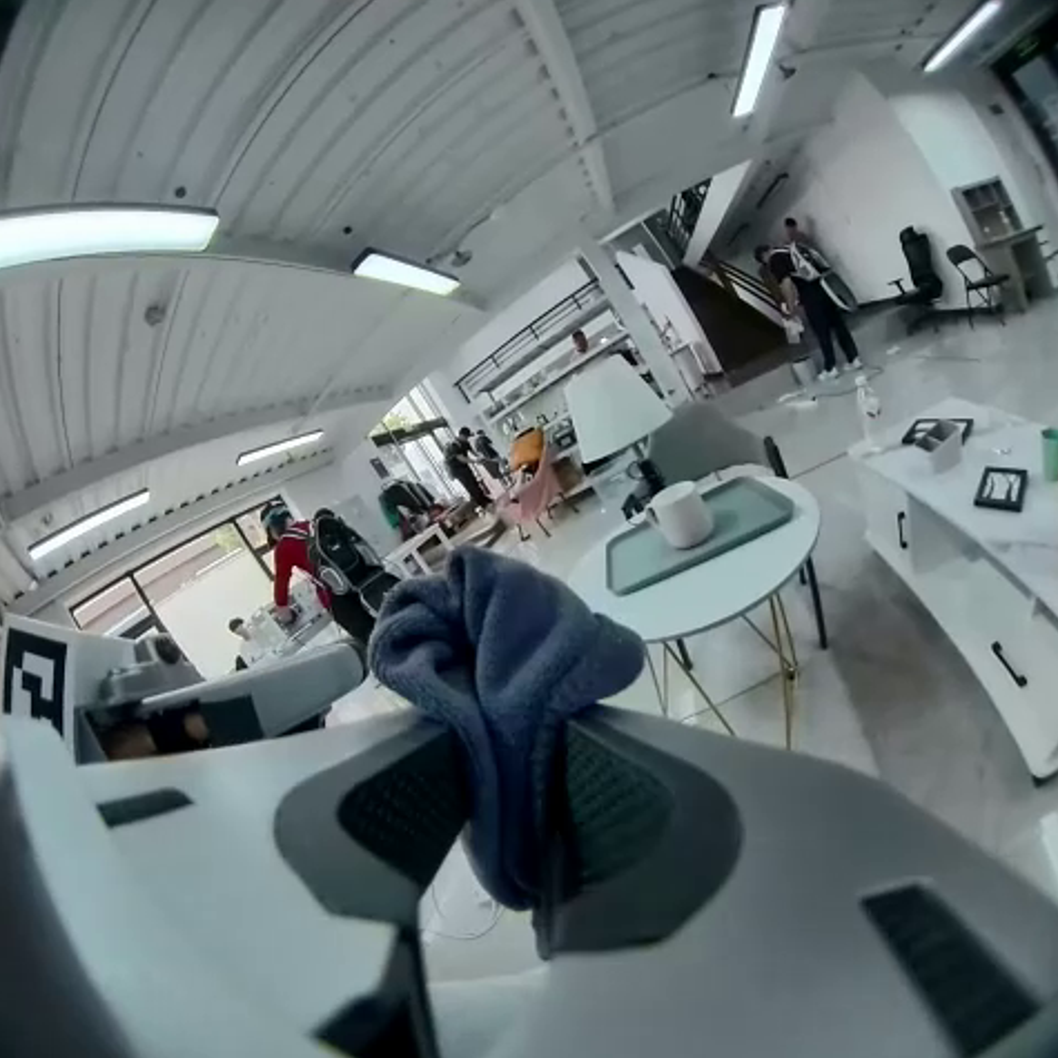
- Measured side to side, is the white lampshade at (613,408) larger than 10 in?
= No
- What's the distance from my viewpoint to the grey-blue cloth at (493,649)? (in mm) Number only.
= 93
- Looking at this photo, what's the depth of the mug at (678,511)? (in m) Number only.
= 0.498
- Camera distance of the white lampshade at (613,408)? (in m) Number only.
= 0.598
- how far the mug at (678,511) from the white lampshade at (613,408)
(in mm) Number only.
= 234
